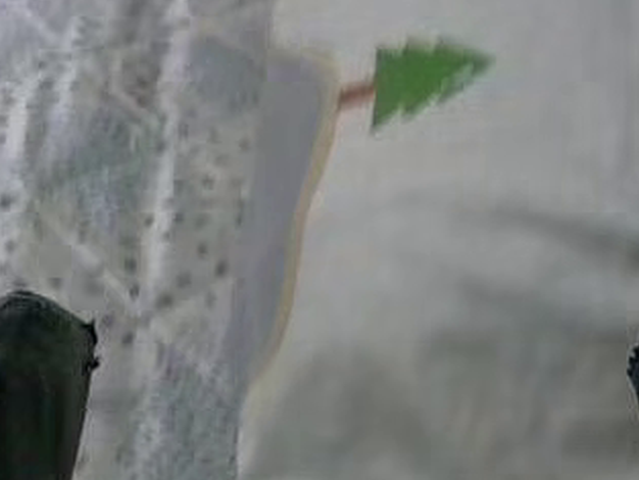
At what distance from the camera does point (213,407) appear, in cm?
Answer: 36.0
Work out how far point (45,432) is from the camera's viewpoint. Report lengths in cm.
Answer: 8.3
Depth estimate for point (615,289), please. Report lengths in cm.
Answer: 26.3
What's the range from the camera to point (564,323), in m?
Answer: 0.267
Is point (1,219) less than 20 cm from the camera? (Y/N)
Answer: N
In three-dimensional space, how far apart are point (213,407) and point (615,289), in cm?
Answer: 18.0
